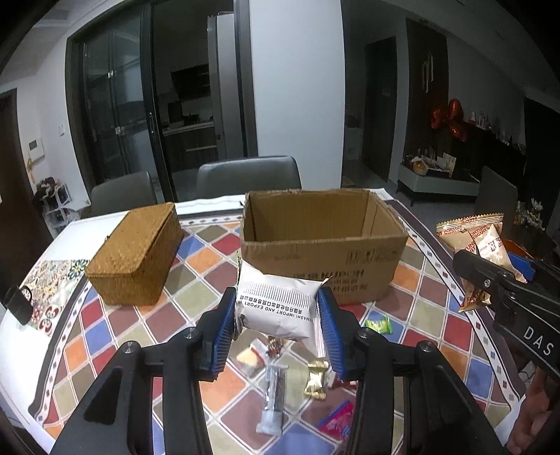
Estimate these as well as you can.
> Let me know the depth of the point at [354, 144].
125.5 inches
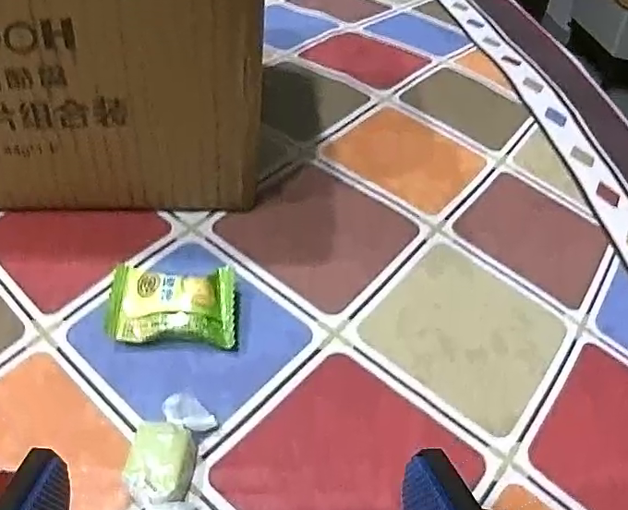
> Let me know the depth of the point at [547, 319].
8.6 inches
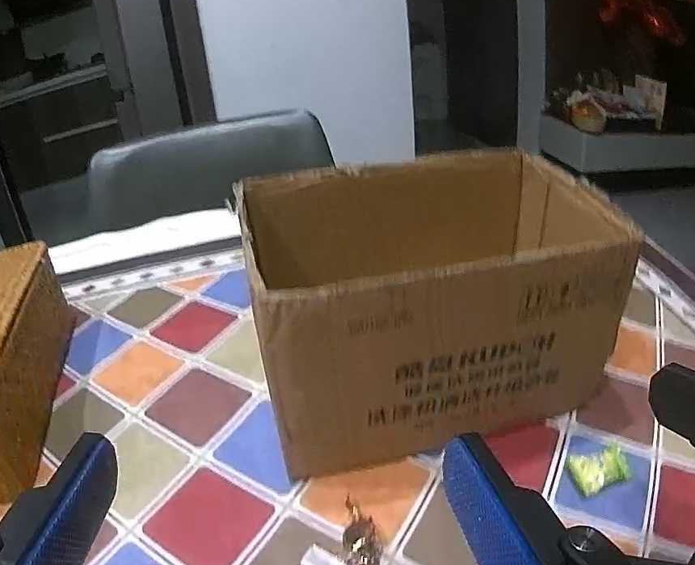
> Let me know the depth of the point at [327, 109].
55.1 inches
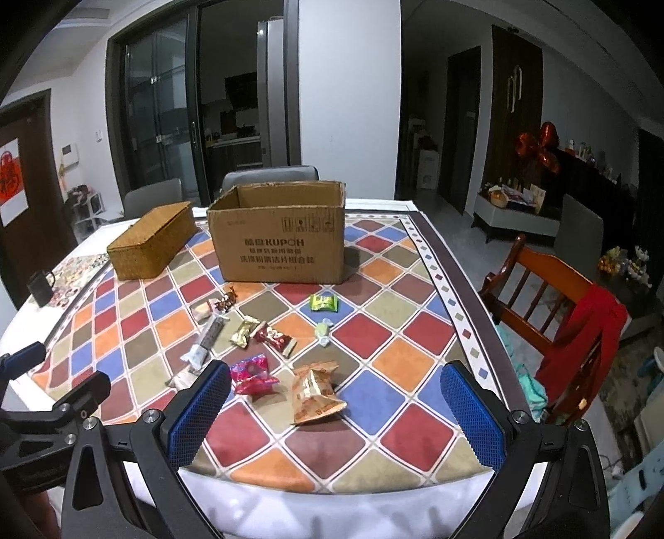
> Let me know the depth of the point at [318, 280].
18.0 inches
